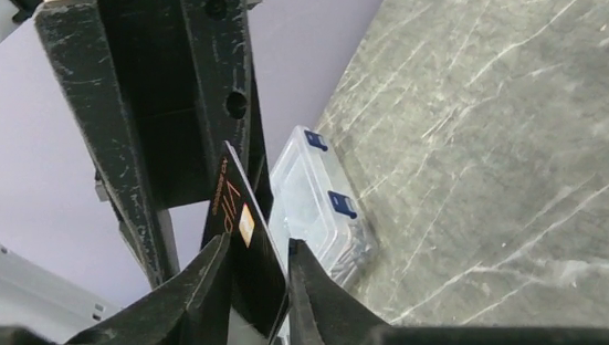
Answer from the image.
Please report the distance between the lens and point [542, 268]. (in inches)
Close to 10.6 in.

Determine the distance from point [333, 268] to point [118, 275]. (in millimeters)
About 449 mm, straight-line.

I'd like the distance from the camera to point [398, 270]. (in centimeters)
38.0 cm or so.

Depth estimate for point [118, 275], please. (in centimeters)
It's about 72.4 cm away.

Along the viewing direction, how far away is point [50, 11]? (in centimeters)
14.9 cm or so.

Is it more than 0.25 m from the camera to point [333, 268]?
Yes.

